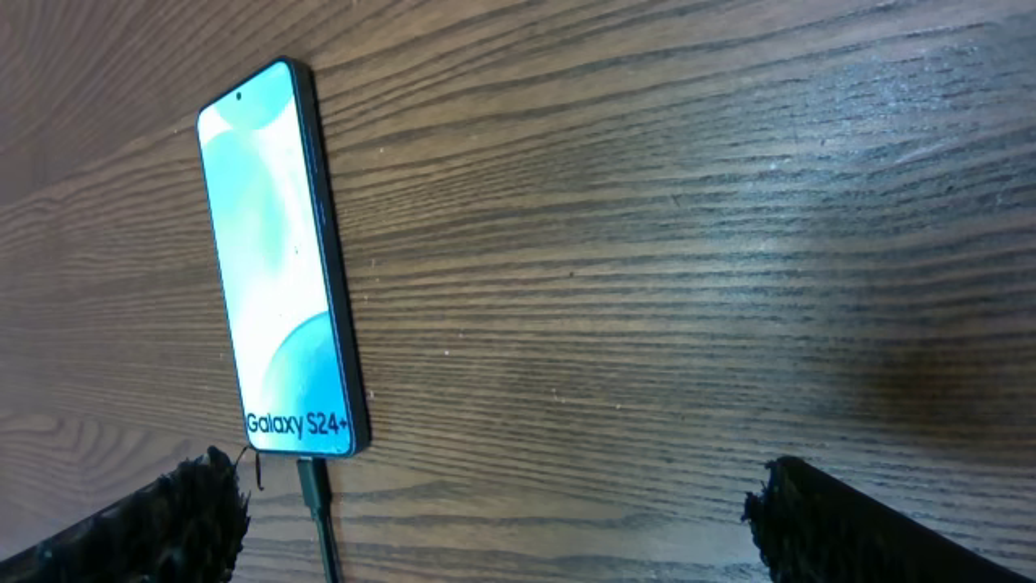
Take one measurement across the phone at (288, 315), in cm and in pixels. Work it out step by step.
Physical size ≈ 15.5 cm
Edge pixels: (249, 77), (311, 454)
Apparent size = √((311 − 249)² + (454 − 77)²) = 382 px
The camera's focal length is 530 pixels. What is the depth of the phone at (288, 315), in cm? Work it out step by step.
Distance from the camera = focal length × physical size / apparent size = 530 × 15.5 / 382 = 21.5 cm
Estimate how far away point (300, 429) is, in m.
0.214
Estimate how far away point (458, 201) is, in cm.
17.4
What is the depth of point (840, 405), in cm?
12.2
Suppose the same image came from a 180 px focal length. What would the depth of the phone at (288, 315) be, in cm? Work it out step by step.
Distance from the camera = focal length × physical size / apparent size = 180 × 15.5 / 382 = 7.3 cm
